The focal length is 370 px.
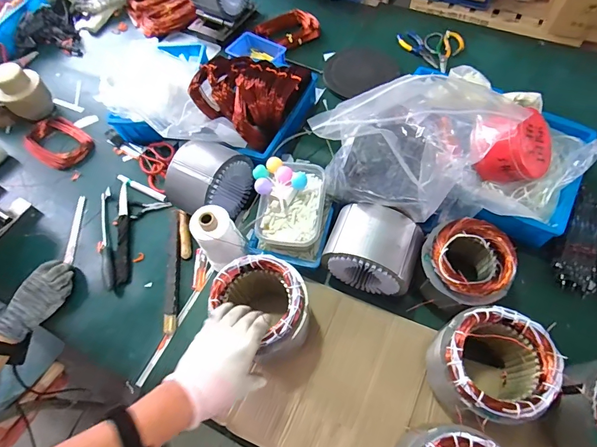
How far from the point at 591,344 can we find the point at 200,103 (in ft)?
2.947

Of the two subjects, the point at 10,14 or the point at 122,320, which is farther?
the point at 10,14

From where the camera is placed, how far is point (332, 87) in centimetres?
97.8

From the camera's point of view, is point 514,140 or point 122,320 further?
point 122,320

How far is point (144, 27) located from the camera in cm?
121.7

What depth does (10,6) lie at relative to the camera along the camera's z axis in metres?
1.171

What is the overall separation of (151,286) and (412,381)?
533 millimetres

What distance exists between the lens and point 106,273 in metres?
0.785

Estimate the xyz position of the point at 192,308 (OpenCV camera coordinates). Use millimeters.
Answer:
(-211, 169, 745)

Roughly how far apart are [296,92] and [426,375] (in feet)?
2.082

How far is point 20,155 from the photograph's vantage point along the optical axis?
978 millimetres

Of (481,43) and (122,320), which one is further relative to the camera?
(481,43)

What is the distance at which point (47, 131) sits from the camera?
98.9 centimetres

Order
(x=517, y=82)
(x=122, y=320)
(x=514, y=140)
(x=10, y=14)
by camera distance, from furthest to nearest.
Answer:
(x=10, y=14) → (x=517, y=82) → (x=122, y=320) → (x=514, y=140)

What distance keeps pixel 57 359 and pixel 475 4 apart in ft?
8.888

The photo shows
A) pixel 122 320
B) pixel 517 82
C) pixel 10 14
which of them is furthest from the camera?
pixel 10 14

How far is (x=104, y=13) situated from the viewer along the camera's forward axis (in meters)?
1.220

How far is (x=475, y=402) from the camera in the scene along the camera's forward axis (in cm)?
49.1

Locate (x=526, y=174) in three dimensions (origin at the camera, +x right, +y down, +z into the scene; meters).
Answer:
(0.415, -0.088, 0.672)

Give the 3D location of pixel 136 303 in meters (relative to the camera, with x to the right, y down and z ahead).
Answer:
(-0.326, 0.161, 0.755)

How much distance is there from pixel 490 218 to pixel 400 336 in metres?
0.269

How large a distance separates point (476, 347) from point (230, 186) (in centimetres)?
55.6

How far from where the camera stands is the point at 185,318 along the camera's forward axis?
0.733 m
